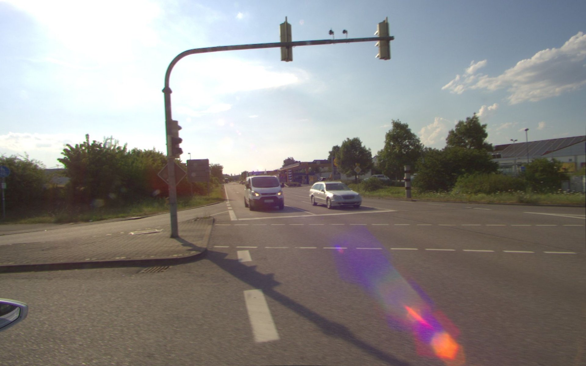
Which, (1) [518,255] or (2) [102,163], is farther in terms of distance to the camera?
(2) [102,163]

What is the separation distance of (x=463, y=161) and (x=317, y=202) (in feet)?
45.1

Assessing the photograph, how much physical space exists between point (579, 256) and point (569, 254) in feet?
0.69

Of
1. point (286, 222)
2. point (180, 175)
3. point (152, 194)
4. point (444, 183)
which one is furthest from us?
point (152, 194)

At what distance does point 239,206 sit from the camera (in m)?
21.8

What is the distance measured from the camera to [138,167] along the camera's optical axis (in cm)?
2655

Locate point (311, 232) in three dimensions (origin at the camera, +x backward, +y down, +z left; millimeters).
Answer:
(-9052, 1279, -544)

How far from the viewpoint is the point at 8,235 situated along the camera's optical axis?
11.5 meters

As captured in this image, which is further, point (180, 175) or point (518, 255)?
point (180, 175)

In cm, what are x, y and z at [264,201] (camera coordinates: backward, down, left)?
(-1641, 69, 160)

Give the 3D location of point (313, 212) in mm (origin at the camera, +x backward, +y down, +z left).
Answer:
(-15150, 1178, -1010)

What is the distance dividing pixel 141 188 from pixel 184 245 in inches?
921

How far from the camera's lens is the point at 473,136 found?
3478cm

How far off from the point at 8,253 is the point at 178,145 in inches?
180

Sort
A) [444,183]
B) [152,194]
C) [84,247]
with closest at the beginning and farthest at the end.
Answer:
[84,247] → [444,183] → [152,194]

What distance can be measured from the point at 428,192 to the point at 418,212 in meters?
12.9

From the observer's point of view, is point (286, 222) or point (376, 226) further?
point (286, 222)

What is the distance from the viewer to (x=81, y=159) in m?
22.3

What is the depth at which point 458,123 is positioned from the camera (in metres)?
36.8

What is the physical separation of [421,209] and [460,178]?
10.1 m

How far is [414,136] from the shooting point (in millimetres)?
44723

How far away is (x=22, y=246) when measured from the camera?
7.70 m

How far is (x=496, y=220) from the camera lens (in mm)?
10776
